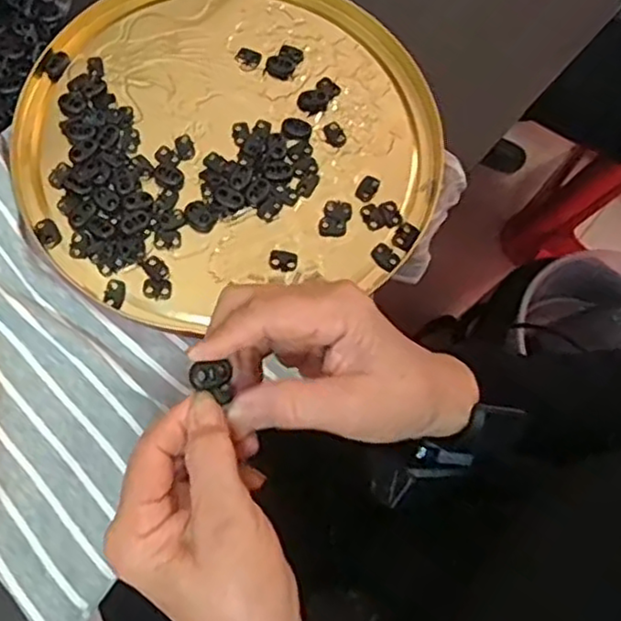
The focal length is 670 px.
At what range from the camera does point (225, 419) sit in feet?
1.085

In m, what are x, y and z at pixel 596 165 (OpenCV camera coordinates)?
(0.488, -0.261, 1.227)

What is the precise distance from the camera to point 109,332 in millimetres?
411

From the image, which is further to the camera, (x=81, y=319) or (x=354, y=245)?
(x=354, y=245)

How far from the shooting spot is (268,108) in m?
0.472

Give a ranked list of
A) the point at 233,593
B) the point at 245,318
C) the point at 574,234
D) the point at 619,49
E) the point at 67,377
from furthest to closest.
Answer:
the point at 574,234 > the point at 619,49 > the point at 67,377 > the point at 245,318 > the point at 233,593

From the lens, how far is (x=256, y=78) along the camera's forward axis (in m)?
0.481

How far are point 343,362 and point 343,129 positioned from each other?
207 mm

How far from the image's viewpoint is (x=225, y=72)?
47.7 cm

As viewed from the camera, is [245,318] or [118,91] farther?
[118,91]

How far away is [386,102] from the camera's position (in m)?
0.490

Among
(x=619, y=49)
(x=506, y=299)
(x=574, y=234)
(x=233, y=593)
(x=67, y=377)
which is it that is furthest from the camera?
(x=574, y=234)

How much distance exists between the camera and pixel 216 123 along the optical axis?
0.463 meters

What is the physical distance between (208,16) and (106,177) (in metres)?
0.164

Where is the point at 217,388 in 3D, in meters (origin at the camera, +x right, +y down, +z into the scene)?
(-0.047, 0.037, 0.335)

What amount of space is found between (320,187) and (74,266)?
0.574ft

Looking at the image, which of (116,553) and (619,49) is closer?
(116,553)

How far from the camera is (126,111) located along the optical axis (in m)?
0.456

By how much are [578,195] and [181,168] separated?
986 mm

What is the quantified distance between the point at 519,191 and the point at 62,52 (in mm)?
1040

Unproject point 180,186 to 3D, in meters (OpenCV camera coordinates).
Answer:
(-0.090, -0.085, 0.445)

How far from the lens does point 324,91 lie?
1.578 feet

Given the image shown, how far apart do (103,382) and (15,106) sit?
214 millimetres
